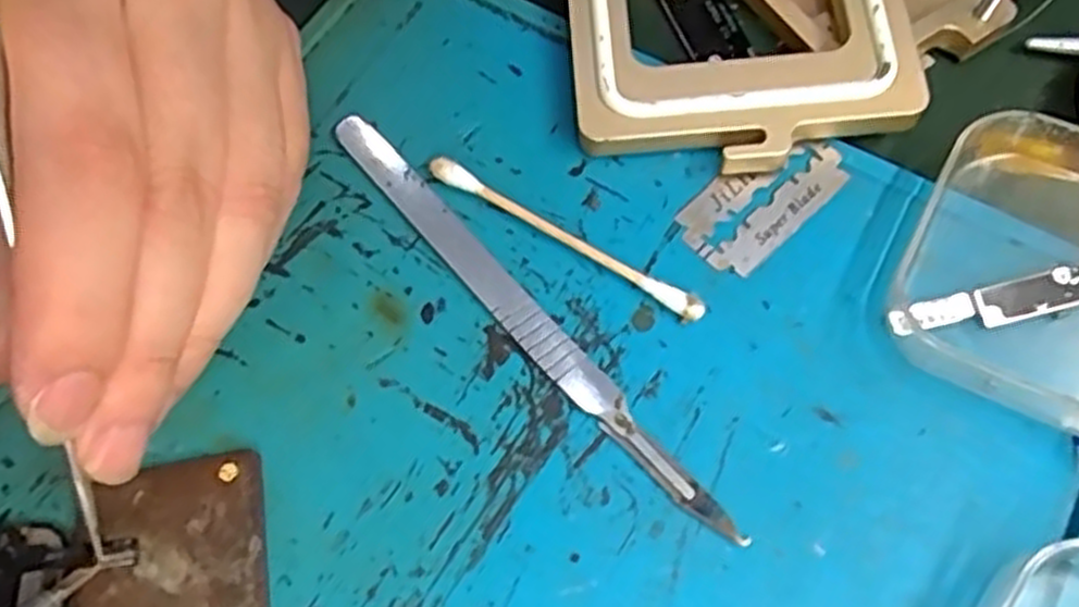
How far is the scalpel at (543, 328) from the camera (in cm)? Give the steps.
Opposite edges: (337, 122), (733, 542)
Real size ~ 12.7 cm
Size in pixels = sqrt((733 - 337)**2 + (542 - 122)**2) = 577 px
Focal length ~ 840 px
Depth = focal length * real size / size in pixels = 840 * 12.7 / 577 = 18.5 cm
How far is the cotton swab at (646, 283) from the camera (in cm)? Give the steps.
Opposite edges: (430, 161), (702, 316)
Real size ~ 7.1 cm
Size in pixels = sqrt((702 - 430)**2 + (316 - 161)**2) = 313 px
Depth = focal length * real size / size in pixels = 840 * 7.1 / 313 = 19.1 cm
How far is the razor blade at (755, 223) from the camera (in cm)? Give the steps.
Opposite edges: (700, 258), (825, 142)
Real size ~ 3.9 cm
Size in pixels = sqrt((825 - 700)**2 + (258 - 142)**2) = 171 px
Depth = focal length * real size / size in pixels = 840 * 3.9 / 171 = 19.2 cm
